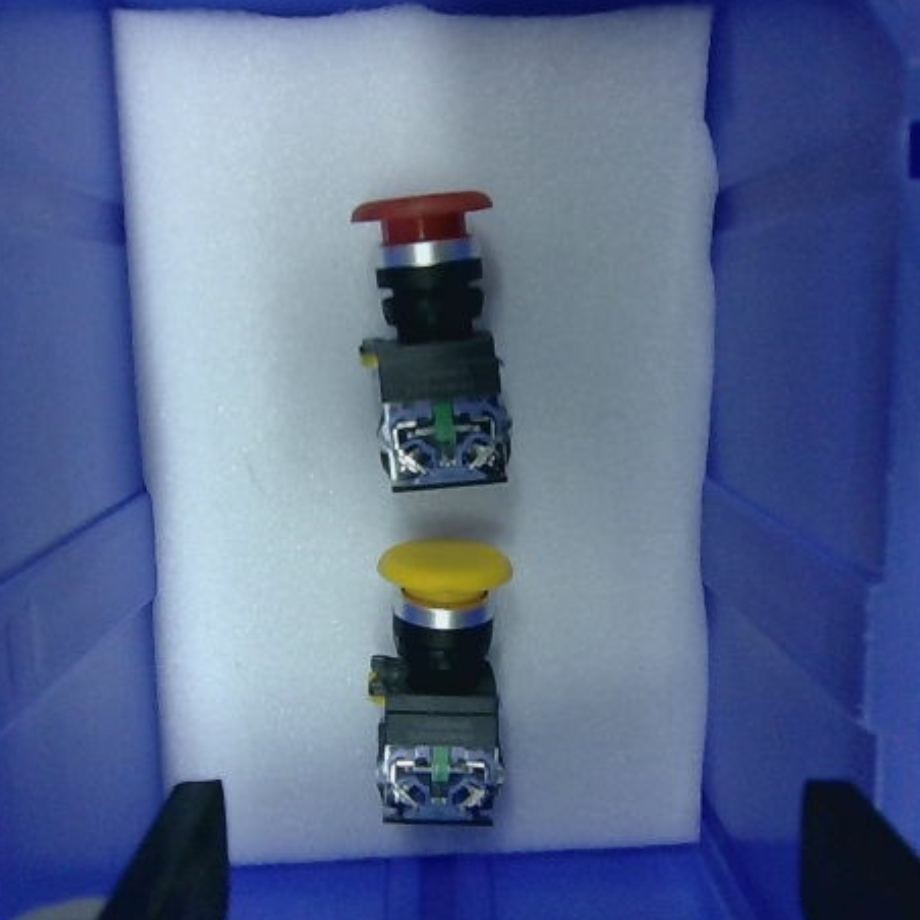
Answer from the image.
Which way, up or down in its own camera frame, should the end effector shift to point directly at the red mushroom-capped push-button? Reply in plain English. It's up.
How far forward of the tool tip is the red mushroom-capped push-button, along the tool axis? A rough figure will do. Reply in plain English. The red mushroom-capped push-button is 10cm ahead.
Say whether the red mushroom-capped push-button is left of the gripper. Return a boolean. True
